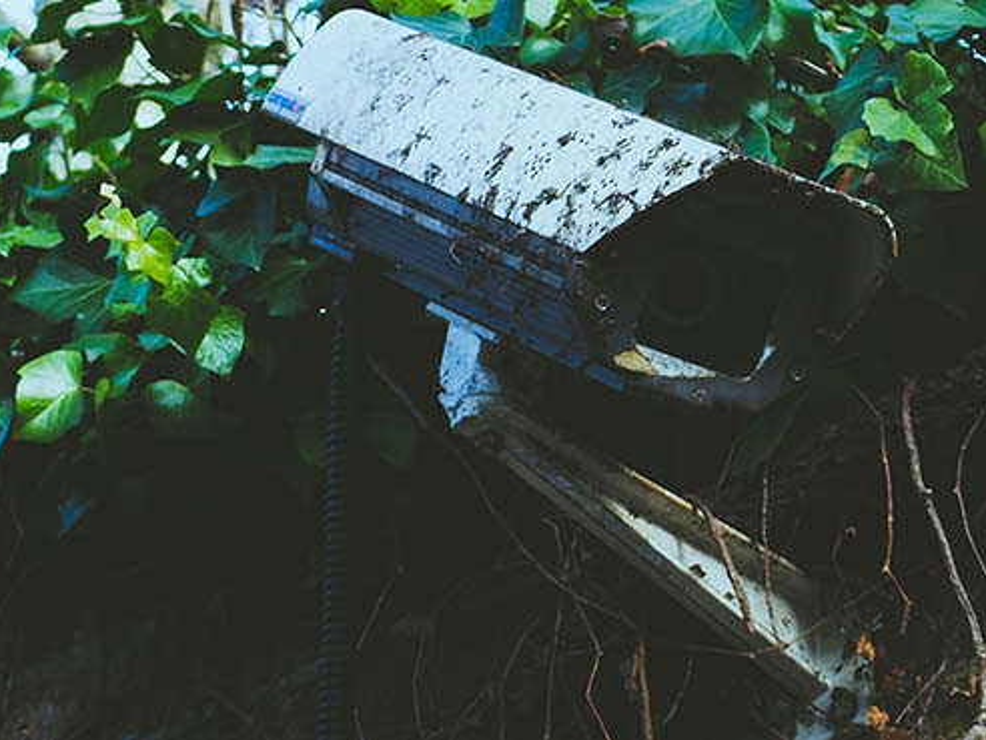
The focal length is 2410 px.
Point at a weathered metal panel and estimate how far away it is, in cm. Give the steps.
Position in the image: (487, 129)
Opposite edges: (287, 69), (704, 177)
Apparent span = √((704 - 287)² + (177 - 69)²) = 431 px
True span ≈ 22.7 cm
Depth = focal length · true span / apparent span = 2410 · 22.7 / 431 = 126.9 cm
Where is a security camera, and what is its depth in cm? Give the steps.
Position in the image: (576, 217)
Opposite edges: (269, 97), (846, 325)
Apparent span = √((846 - 269)² + (325 - 97)²) = 620 px
True span ≈ 32.7 cm
Depth = focal length · true span / apparent span = 2410 · 32.7 / 620 = 127.1 cm
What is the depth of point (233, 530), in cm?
167.7
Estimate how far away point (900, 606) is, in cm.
138.8
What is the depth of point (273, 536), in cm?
167.7
